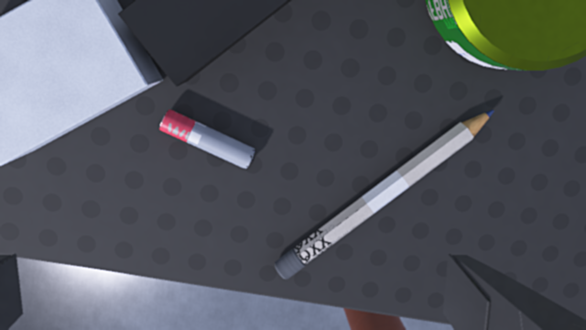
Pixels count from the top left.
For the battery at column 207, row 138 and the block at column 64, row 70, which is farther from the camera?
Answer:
battery
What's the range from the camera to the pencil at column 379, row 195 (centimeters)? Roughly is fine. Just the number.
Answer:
25
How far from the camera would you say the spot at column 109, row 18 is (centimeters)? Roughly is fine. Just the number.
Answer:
20
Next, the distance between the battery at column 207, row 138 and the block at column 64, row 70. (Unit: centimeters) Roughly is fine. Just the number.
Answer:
7
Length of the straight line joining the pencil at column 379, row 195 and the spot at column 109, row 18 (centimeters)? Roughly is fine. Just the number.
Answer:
14
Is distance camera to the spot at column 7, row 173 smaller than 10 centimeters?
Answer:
no
